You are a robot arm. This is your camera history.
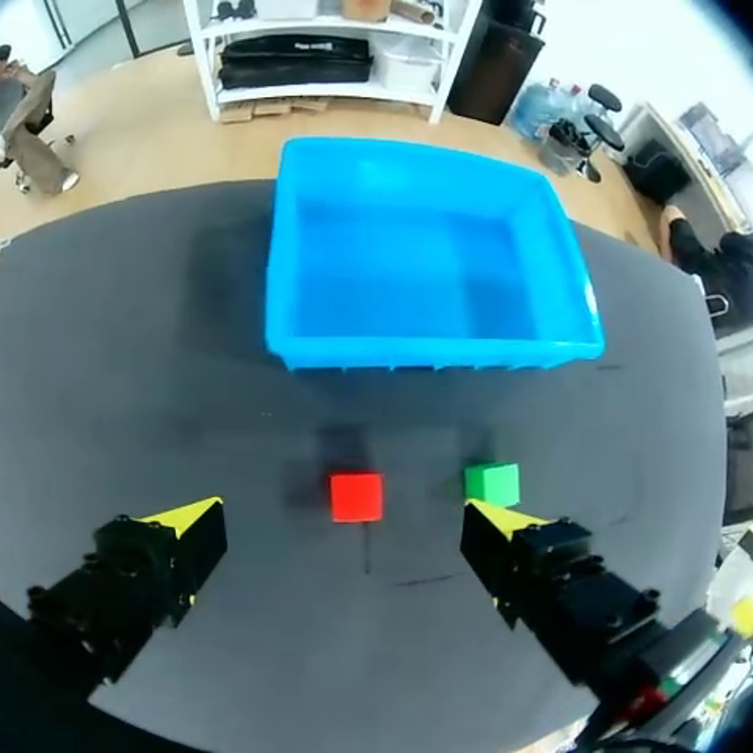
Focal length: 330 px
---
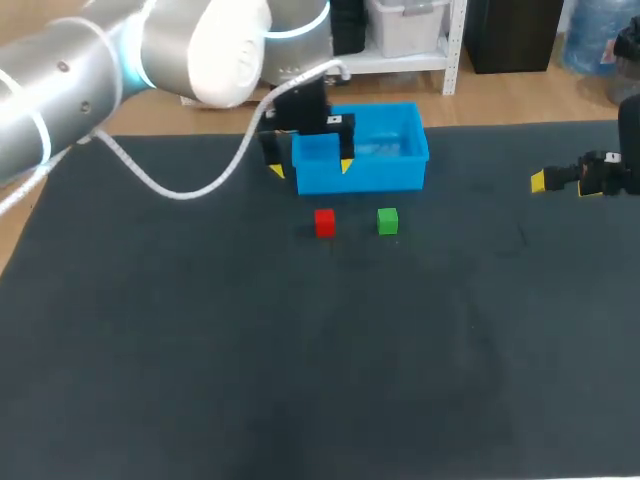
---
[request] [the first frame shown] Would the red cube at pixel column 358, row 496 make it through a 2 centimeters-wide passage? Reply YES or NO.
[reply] NO
